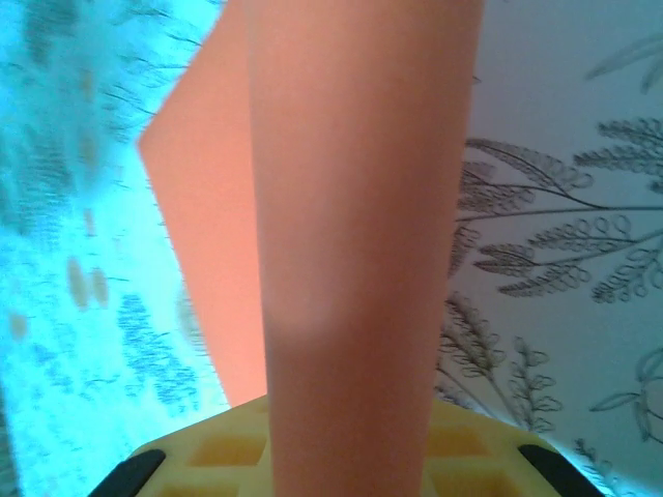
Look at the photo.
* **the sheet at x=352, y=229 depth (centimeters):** 4.3
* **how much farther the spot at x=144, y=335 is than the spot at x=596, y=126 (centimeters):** 14.0
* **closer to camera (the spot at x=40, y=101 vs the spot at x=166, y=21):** spot at x=166, y=21
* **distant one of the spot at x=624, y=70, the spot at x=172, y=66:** spot at x=172, y=66
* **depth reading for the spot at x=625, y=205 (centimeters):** 7.5
